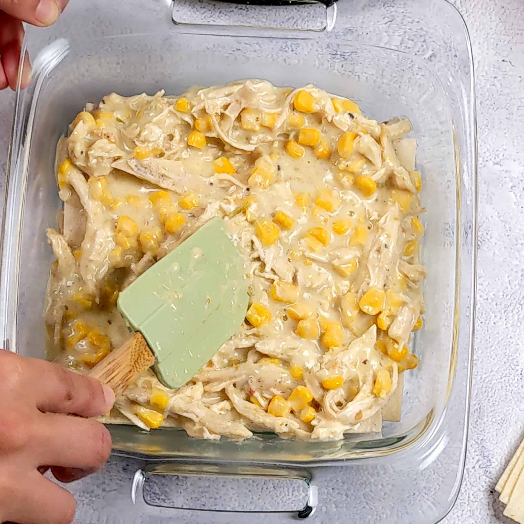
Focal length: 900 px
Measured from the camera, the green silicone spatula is 0.395 m away.
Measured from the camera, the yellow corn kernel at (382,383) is 0.427 m away.
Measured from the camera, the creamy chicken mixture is 0.438 m away.
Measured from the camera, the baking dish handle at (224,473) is 0.437 m away.
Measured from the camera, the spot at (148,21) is 0.449 m away.
